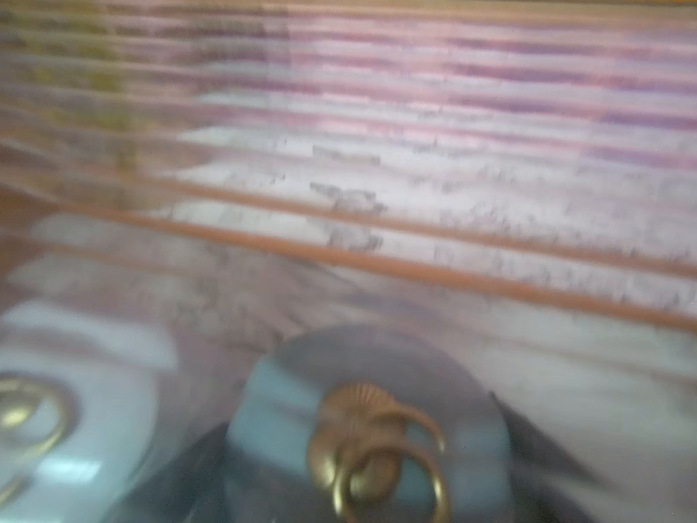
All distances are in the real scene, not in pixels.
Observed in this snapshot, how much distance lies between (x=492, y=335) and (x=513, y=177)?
13.2 cm

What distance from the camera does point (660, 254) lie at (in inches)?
7.56

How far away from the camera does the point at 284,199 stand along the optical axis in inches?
9.69

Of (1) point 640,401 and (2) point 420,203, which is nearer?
(1) point 640,401

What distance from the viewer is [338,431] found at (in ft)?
0.226

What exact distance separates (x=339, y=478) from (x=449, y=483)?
25mm

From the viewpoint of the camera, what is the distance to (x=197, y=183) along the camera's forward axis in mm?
264

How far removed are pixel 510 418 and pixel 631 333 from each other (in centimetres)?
15.2

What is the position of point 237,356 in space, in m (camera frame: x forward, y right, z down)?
(0.188, -0.069, 0.055)

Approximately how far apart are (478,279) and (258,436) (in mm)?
168

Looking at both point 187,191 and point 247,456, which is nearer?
point 247,456

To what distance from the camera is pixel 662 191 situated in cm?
21.8

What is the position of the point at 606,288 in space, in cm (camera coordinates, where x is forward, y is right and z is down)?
(18.5, 17.1, 1.7)

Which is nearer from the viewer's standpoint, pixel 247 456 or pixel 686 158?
pixel 247 456

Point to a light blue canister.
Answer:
[278, 421]

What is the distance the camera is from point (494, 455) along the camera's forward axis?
7.2cm

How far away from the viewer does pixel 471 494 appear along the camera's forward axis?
0.066 m

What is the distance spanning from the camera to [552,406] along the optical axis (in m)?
0.157
